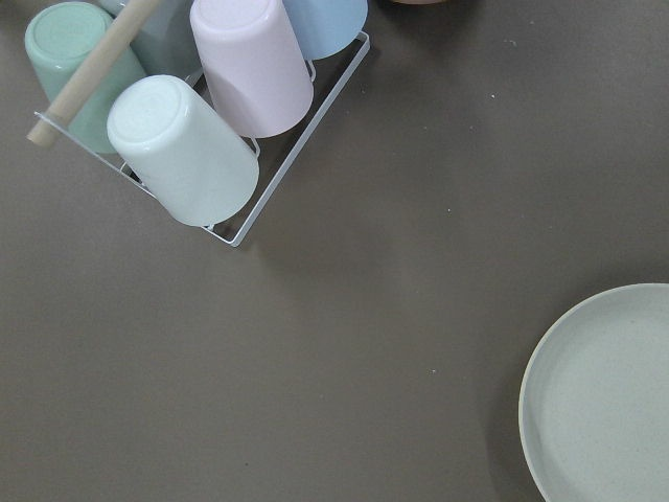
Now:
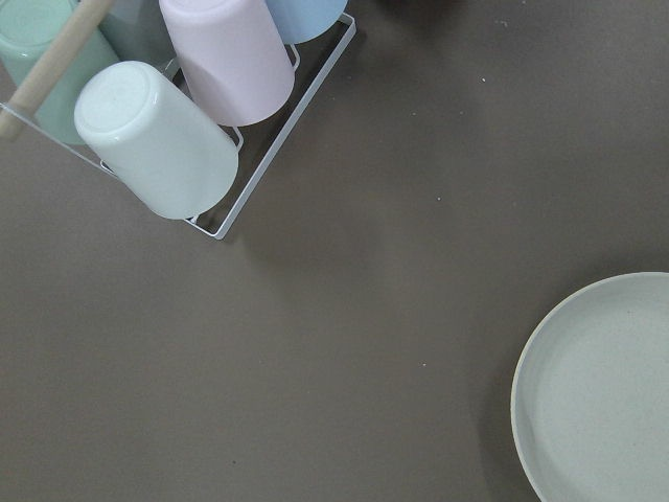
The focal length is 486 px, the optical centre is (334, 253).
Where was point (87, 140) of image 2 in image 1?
[119, 150]
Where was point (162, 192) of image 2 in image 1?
[187, 200]
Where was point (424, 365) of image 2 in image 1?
[434, 371]
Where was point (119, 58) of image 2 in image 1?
[146, 72]
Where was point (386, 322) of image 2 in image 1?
[397, 329]
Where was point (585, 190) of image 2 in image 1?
[591, 204]
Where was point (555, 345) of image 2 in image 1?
[561, 353]
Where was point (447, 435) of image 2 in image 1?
[456, 440]
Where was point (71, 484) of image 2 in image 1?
[86, 485]
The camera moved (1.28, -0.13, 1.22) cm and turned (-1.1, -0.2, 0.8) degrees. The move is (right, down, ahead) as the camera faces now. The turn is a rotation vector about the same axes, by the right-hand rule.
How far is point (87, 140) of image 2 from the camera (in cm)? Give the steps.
Same point in image 1: (119, 150)
Lens distortion: small
Corrected for the turn = (119, 150) rotated by (1.1, 0.2, -0.8) degrees = (119, 143)
Parallax in x = 119 - 87 = 32 px
Pixels from centre = 119 - 334 = -215 px
Depth = (focal length * move right - pixels from centre * move ahead) / parallax = (486 * 1.28 - (-215) * 1.22) / 32 = (622.08 - (-262.3)) / 32 = 884.38 / 32 = 27.6 cm
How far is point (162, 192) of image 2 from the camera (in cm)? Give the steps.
Same point in image 1: (187, 200)
Lens distortion: small
Corrected for the turn = (187, 200) rotated by (1.1, 0.2, -0.8) degrees = (188, 193)
Parallax in x = 188 - 162 = 26 px
Pixels from centre = 188 - 334 = -146 px
Depth = (focal length * move right - pixels from centre * move ahead) / parallax = (486 * 1.28 - (-146) * 1.22) / 26 = (622.08 - (-178.12)) / 26 = 800.2 / 26 = 30.8 cm
